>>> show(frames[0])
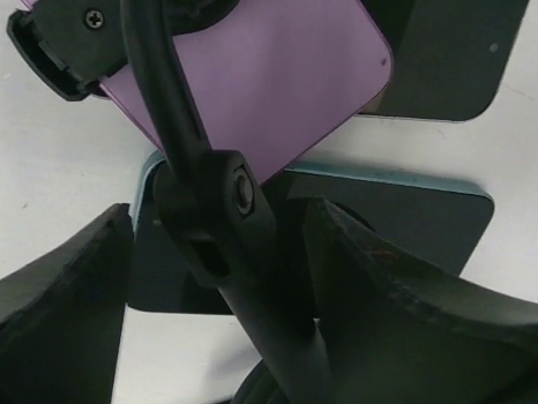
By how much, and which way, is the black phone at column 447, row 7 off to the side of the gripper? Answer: Probably 3.0 inches right.
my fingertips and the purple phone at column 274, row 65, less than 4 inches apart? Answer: yes
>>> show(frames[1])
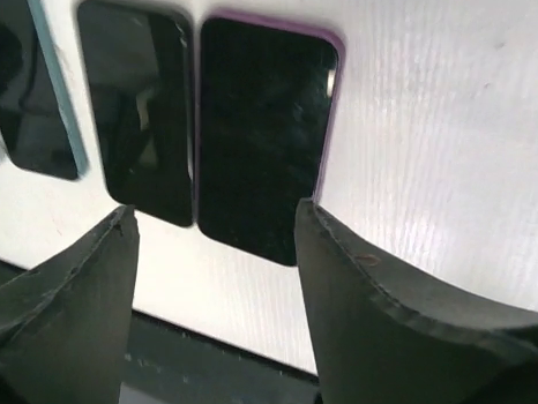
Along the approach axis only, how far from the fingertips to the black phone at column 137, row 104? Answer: 4.8 inches from the fingertips.
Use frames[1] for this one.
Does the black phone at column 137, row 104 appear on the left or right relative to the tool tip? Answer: For the black phone at column 137, row 104, it's left.
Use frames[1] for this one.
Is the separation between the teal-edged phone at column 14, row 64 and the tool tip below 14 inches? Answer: yes
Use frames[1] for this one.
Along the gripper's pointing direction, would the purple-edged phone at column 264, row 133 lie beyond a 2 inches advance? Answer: yes
